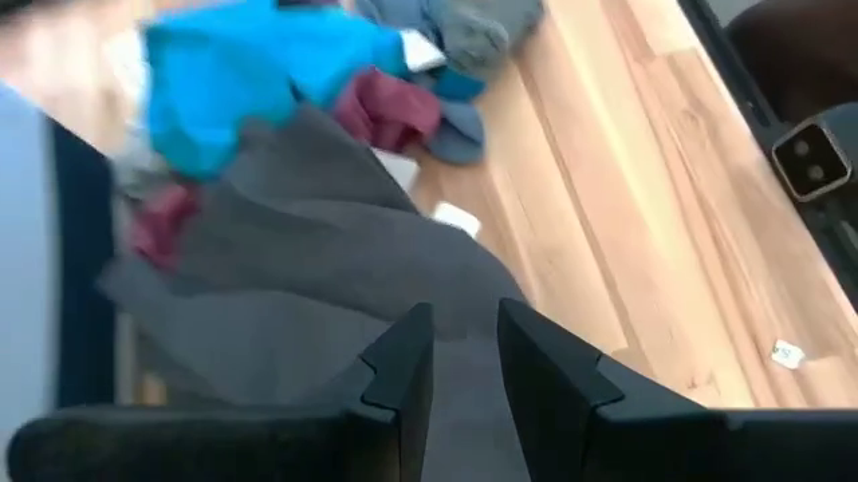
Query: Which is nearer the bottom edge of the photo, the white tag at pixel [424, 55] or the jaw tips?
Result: The jaw tips
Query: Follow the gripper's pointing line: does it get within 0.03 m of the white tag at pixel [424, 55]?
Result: No
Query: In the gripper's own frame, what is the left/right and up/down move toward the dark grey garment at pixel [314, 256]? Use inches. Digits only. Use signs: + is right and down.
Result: [-3.2, 1.6]
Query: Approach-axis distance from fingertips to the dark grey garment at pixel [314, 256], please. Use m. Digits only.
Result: 0.144
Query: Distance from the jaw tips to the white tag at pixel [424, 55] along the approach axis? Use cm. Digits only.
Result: 26.7
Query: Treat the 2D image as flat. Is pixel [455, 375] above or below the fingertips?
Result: Below
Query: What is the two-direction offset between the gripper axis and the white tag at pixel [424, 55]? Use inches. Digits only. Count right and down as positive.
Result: [-0.7, -3.1]
